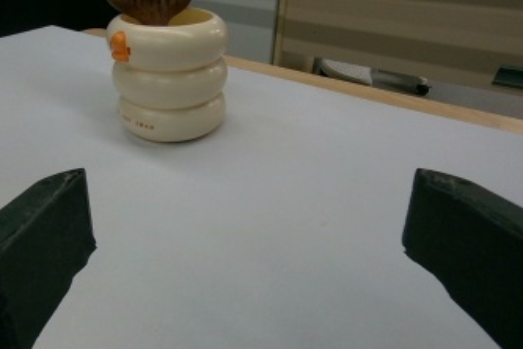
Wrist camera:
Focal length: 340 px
How wide is the cream holder at x=168, y=69 where the fingers would close on it?
A: 2.1 in
B: 3.9 in
C: 7.2 in
B
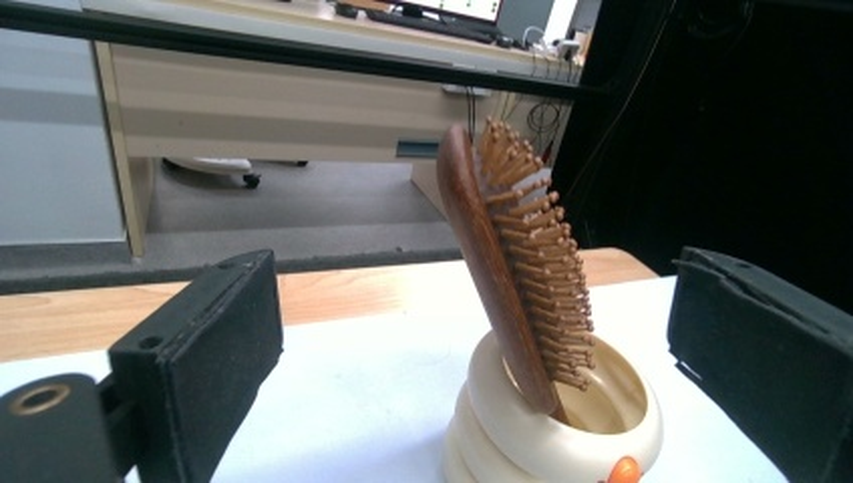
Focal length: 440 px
How wide is the brown wooden hairbrush at x=505, y=212 where the fingers would close on it?
A: 1.6 in
B: 0.9 in
A
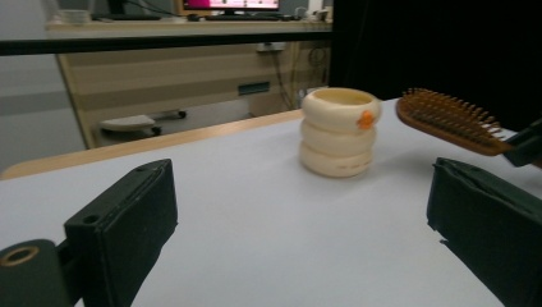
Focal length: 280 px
How wide is the cup at x=341, y=109 where the fingers would close on it?
A: 1.2 in
B: 6.7 in
C: 3.8 in
D: 2.2 in
C
